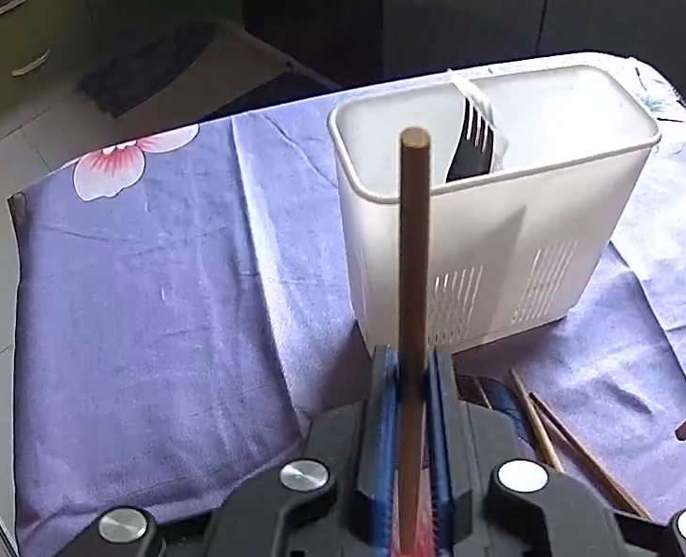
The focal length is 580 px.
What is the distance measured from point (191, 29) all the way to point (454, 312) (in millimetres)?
1891

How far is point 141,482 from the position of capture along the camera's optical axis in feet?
1.01

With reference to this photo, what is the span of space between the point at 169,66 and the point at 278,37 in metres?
0.41

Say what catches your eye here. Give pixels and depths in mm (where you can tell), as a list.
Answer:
- white utensil holder (499, 229): 245 mm
- wooden chopstick (411, 267)
- dark fork (475, 150): 258 mm
- purple flowered tablecloth (152, 285): 388 mm

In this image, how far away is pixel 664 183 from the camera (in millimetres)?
420

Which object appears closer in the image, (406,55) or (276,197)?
(276,197)

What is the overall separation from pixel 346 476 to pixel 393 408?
0.02 metres

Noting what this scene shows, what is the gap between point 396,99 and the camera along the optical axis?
0.814 feet

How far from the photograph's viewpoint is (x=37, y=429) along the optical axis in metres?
0.33

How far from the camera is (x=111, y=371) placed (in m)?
0.35

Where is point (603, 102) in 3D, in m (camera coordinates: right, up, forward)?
(0.130, 0.087, 0.259)

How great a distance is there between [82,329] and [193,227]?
112 mm

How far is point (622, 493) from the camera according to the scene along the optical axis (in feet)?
0.92

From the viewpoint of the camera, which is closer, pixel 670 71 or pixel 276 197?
pixel 276 197

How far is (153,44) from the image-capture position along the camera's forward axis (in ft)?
5.93

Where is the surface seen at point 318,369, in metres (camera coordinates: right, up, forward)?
(-0.015, -0.055, 0.344)

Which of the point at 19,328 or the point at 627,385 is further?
the point at 19,328

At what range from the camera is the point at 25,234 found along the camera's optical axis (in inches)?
16.95
